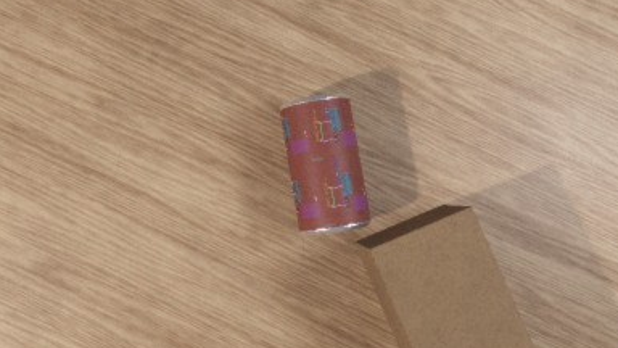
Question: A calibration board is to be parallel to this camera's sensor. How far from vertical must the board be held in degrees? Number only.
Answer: 85

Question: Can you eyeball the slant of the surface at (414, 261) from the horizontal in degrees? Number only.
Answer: 0

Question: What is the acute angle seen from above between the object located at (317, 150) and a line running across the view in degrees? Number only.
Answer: 81

